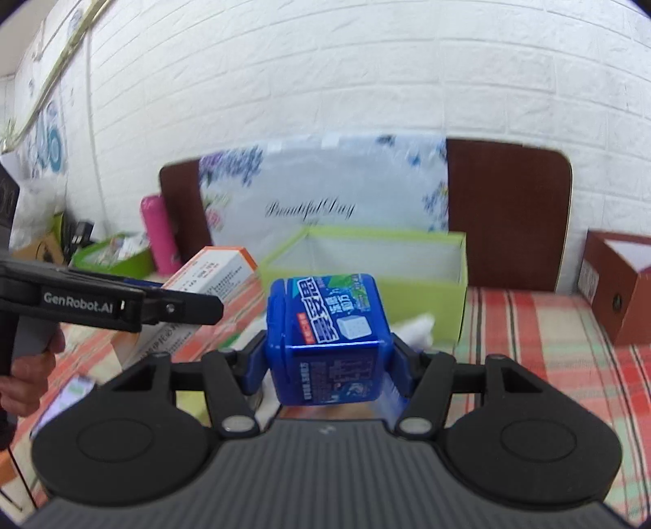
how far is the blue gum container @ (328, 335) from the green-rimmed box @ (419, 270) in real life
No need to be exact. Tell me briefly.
I'd say 40 centimeters.
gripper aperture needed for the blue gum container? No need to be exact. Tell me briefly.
My estimate is 5 centimeters.
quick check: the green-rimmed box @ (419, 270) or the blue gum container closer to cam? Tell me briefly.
The blue gum container.
